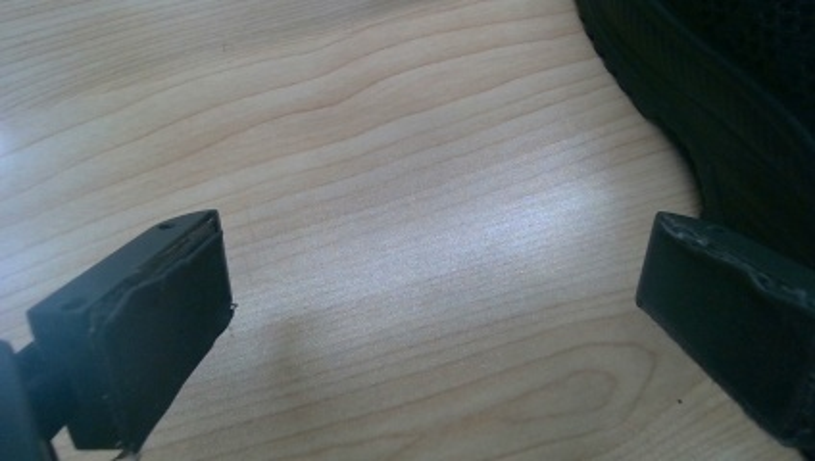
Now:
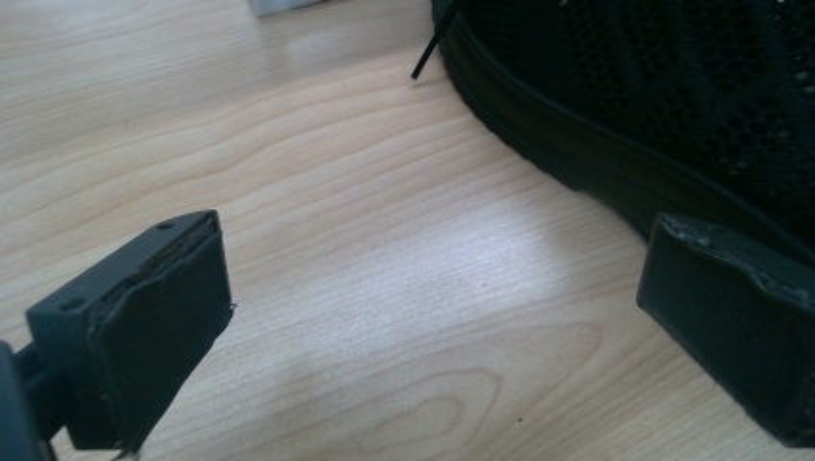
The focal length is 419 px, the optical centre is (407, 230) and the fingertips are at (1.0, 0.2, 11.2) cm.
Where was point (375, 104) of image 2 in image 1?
[498, 39]
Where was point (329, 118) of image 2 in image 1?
[448, 52]
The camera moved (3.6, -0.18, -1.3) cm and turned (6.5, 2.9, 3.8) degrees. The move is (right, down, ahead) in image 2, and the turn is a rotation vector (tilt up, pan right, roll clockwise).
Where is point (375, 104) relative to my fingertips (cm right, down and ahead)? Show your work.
Same point in image 1: (498, 39)
Lens distortion: small
With the camera's turn undone = (498, 39) rotated by (-6.5, -2.9, -3.8) degrees = (462, 91)
Shift in x = 462 - 375 = 87 px
Pixels from centre = 462 - 407 = 55 px
Depth = (focal length × move right - pixels from centre × move ahead) / shift = (419 × 3.6 - 55 × (-1.3)) / 87 = (1508.4 - (-71.5)) / 87 = 1579.9 / 87 = 18.2 cm
Right of the camera = (x - centre x) × depth / focal length = (375 - 407) × 18.2 / 419 = -1.4 cm
Down from the camera = (y - centre y) × depth / focal length = (104 - 230) × 18.2 / 419 = -5.5 cm
Offset = (right, down, depth) - fingertips = (-1.4, -5.5, 18.2) - (1.0, 0.2, 11.2) = (-2.4, -5.7, 7.0) cm
Between the fingers? no
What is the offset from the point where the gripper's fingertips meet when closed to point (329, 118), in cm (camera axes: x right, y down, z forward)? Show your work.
Same point in image 1: (448, 52)
Lens distortion: small
With the camera's turn undone = (448, 52) rotated by (-6.5, -2.9, -3.8) degrees = (416, 105)
Shift in x = 416 - 329 = 87 px
Pixels from centre = 416 - 407 = 9 px
Depth = (focal length × move right - pixels from centre × move ahead) / shift = (419 × 3.6 - 9 × (-1.3)) / 87 = (1508.4 - (-11.7)) / 87 = 1520.1 / 87 = 17.5 cm
Right of the camera = (x - centre x) × depth / focal length = (329 - 407) × 17.5 / 419 = -3.3 cm
Down from the camera = (y - centre y) × depth / focal length = (118 - 230) × 17.5 / 419 = -4.7 cm
Offset = (right, down, depth) - fingertips = (-3.3, -4.7, 17.5) - (1.0, 0.2, 11.2) = (-4.3, -4.9, 6.3) cm
Between the fingers? no
